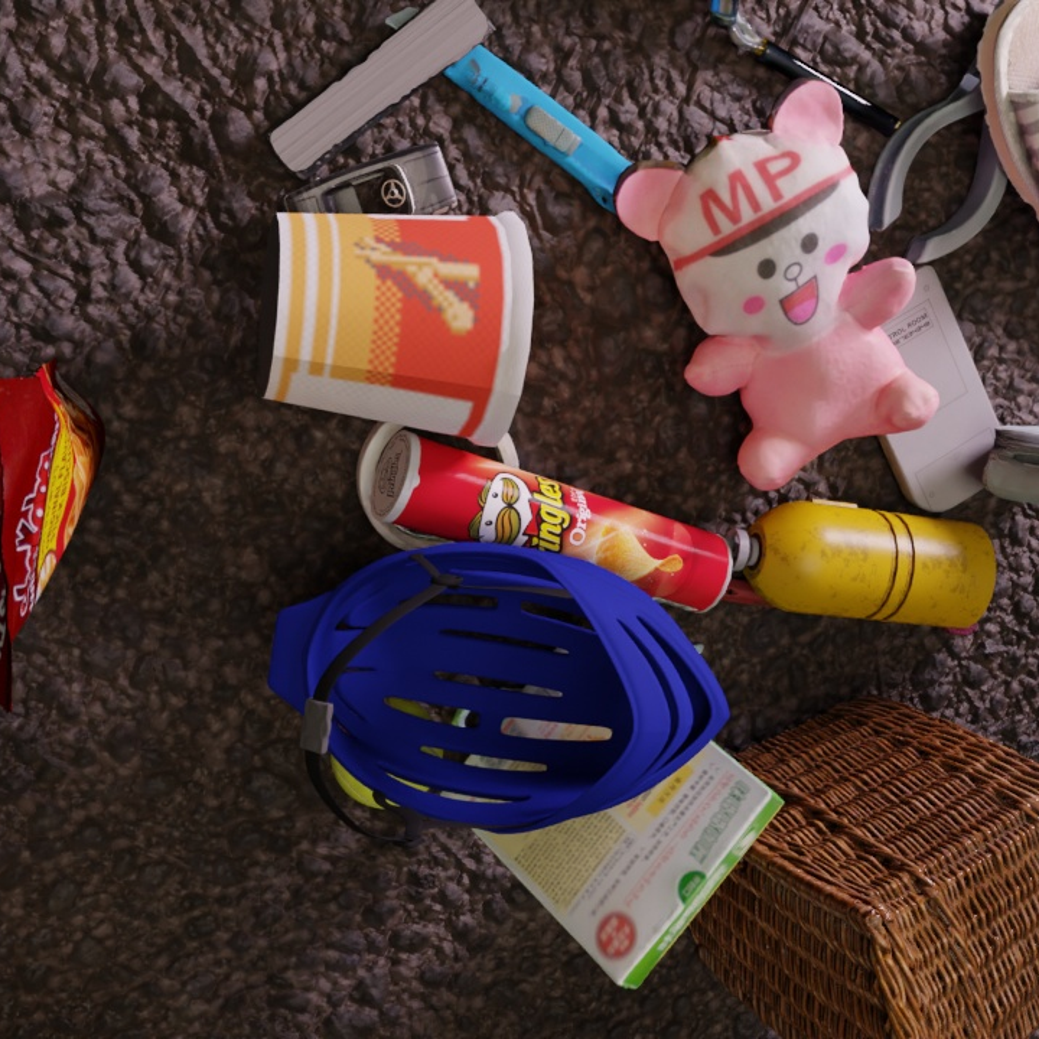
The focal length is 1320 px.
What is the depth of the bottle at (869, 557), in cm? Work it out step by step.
Edges: (749, 545), (997, 573)
Actual span parallel to the image plane ≈ 15.6 cm
Span in the image = sqrt((997 - 749)^2 + (573 - 545)^2) = 250 px
Distance = focal length * actual span / span in the image = 1320 * 15.6 / 250 = 82.4 cm
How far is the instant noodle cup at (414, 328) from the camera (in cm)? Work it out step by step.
Edges: (272, 328), (532, 328)
Actual span parallel to the image plane ≈ 13.6 cm
Span in the image = 532 - 272 = 260 px
Distance = focal length * actual span / span in the image = 1320 * 13.6 / 260 = 69.0 cm
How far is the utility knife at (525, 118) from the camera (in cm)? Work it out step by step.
Edges: (461, 57), (616, 186)
Actual span parallel to the image plane ≈ 11.4 cm
Span in the image = sqrt((616 - 461)^2 + (186 - 57)^2) = 202 px
Distance = focal length * actual span / span in the image = 1320 * 11.4 / 202 = 74.5 cm
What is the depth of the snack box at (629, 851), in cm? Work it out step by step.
Edges: (550, 915), (724, 749)
Actual span parallel to the image plane ≈ 13.7 cm
Span in the image = sqrt((724 - 550)^2 + (915 - 749)^2) = 240 px
Distance = focal length * actual span / span in the image = 1320 * 13.7 / 240 = 75.3 cm
